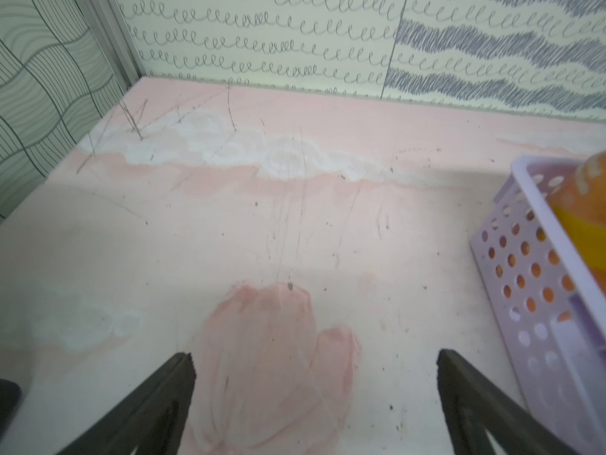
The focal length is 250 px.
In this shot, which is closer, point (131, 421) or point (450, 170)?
point (131, 421)

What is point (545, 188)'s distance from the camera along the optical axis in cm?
18.2

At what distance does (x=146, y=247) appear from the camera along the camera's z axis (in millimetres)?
221

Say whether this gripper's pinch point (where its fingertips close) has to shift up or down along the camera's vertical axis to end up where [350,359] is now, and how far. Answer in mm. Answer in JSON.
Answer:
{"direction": "down", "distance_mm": 35}

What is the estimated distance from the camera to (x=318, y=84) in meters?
0.396

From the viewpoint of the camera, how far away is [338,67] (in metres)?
0.374

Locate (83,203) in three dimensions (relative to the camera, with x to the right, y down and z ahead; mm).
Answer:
(-203, -22, 246)

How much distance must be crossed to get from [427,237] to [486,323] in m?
0.077

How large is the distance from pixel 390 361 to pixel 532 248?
0.114m

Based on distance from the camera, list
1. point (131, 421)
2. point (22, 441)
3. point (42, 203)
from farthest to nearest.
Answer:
point (42, 203) → point (22, 441) → point (131, 421)

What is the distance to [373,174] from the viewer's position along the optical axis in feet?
0.904

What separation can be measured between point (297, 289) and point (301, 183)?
4.33 inches

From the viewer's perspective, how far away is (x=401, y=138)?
1.026ft

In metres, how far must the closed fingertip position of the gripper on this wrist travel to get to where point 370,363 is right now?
0.094

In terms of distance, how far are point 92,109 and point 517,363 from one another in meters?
0.539

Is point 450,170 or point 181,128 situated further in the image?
point 181,128

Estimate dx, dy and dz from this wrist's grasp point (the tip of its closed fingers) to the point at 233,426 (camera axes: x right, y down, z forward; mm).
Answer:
(-45, 60, 58)

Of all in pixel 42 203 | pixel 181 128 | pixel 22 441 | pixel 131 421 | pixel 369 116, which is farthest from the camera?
pixel 369 116

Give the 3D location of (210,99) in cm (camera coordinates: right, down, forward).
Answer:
(-12.5, -16.3, 35.0)

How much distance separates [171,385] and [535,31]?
1.629 ft

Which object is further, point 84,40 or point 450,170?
point 84,40

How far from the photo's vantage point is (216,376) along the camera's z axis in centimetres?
16.8

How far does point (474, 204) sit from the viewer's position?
254mm

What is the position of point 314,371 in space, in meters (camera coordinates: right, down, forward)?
(0.008, 0.088, 0.170)

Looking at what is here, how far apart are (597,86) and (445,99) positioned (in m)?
0.207

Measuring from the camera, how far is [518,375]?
16.5cm

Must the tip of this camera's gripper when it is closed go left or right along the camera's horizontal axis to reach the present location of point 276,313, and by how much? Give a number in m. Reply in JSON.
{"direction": "left", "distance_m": 0.024}
